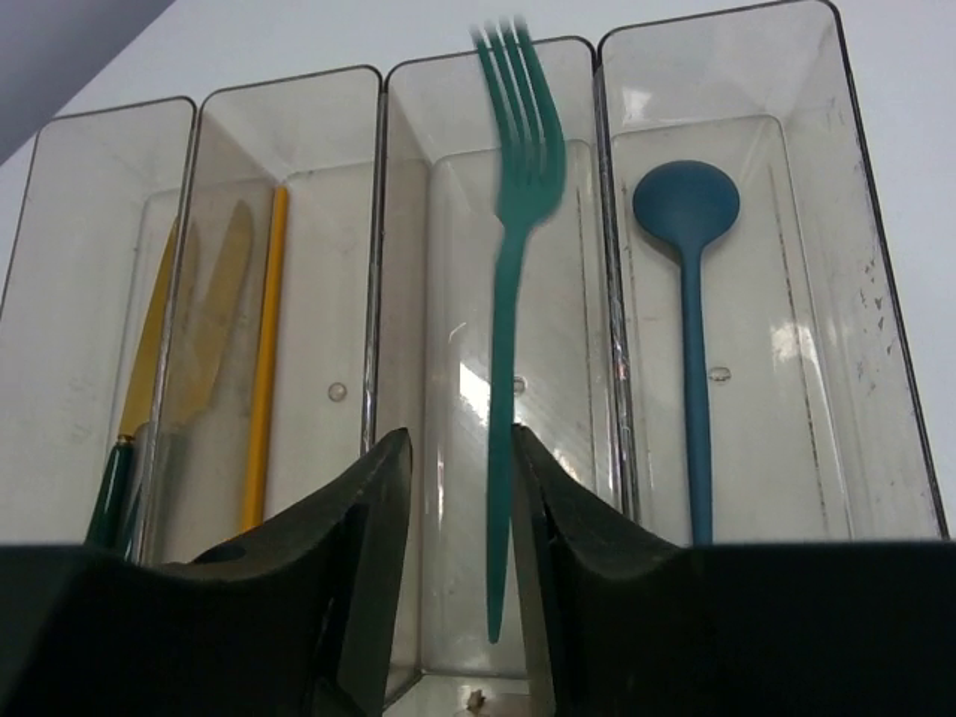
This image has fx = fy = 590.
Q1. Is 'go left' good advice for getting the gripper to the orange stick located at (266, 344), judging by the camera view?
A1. yes

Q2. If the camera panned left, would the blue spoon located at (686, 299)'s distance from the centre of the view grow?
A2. yes

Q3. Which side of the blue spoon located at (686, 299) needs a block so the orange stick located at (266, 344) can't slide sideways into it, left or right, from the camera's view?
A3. left

